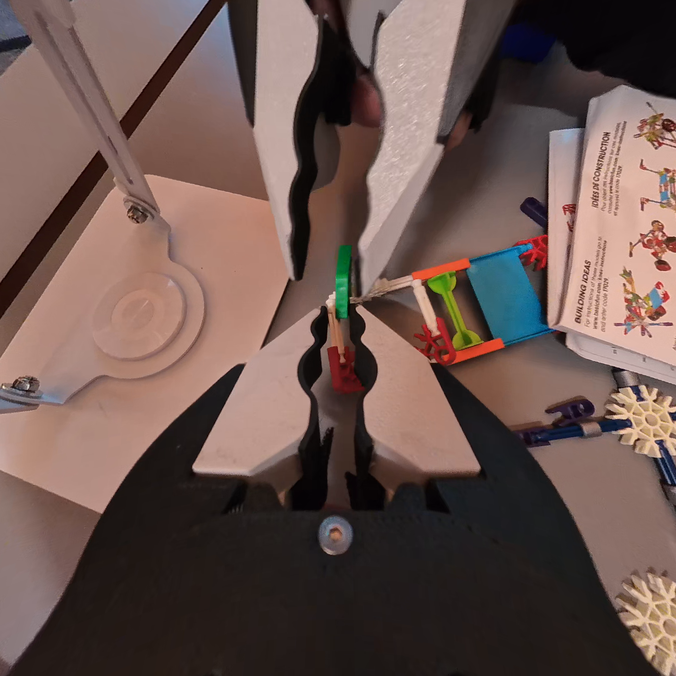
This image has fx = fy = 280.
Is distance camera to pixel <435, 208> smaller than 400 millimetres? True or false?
true
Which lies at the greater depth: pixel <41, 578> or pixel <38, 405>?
pixel <38, 405>
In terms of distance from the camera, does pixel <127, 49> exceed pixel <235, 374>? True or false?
true
